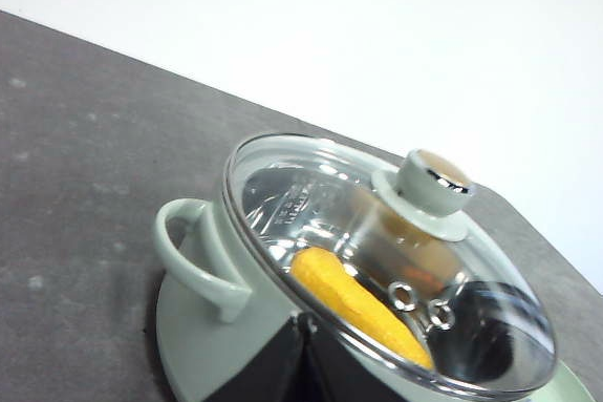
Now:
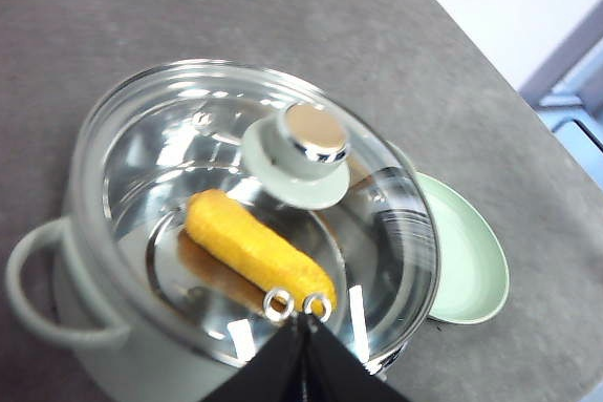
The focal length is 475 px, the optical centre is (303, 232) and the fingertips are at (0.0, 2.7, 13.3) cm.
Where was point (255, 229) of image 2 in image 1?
[356, 287]
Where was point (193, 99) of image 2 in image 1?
[318, 172]
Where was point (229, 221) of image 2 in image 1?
[332, 273]
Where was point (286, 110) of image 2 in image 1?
[419, 152]
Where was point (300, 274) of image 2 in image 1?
[398, 337]
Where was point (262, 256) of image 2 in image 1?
[362, 311]
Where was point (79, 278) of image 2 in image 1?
[213, 247]
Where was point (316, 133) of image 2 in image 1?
[446, 169]
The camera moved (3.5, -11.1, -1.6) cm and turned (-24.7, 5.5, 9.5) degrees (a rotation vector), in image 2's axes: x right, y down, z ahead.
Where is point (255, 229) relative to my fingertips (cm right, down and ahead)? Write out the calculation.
Same point in image 1: (356, 287)
Lens distortion: small
With the camera's turn undone = (356, 287) rotated by (24.7, -5.5, -9.5) degrees = (302, 72)
Parallax in y = 72 - 229 = -157 px
Pixels from centre = 72 - 232 = -160 px
Depth = (focal length · move down - pixels from centre · move ahead) / parallax = (475 · (-11.1) - (-160) · (-1.6)) / (-157) = (-5272.5 - 256) / (-157) = -5528.5 / (-157) = 35.2 cm
Right of the camera = (x - centre x) · depth / focal length = (255 - 303) · 35.2 / 475 = -3.6 cm
Down from the camera = (y - centre y) · depth / focal length = (229 - 232) · 35.2 / 475 = -0.2 cm
Offset = (right, down, depth) - fingertips = (-3.6, -0.2, 35.2) - (0.0, 2.7, 13.3) = (-3.6, -2.9, 21.9) cm
Is that point where the fingertips would close? no
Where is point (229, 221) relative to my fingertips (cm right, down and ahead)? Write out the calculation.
Same point in image 1: (332, 273)
Lens distortion: small
With the camera's turn undone = (332, 273) rotated by (24.7, -5.5, -9.5) degrees = (275, 60)
Parallax in y = 60 - 221 = -161 px
Pixels from centre = 60 - 232 = -172 px
Depth = (focal length · move down - pixels from centre · move ahead) / parallax = (475 · (-11.1) - (-172) · (-1.6)) / (-161) = (-5272.5 - 275.2) / (-161) = -5547.7 / (-161) = 34.5 cm
Right of the camera = (x - centre x) · depth / focal length = (229 - 303) · 34.5 / 475 = -5.4 cm
Down from the camera = (y - centre y) · depth / focal length = (221 - 232) · 34.5 / 475 = -0.8 cm
Offset = (right, down, depth) - fingertips = (-5.4, -0.8, 34.5) - (0.0, 2.7, 13.3) = (-5.4, -3.5, 21.2) cm
Is that point where the fingertips would close? no
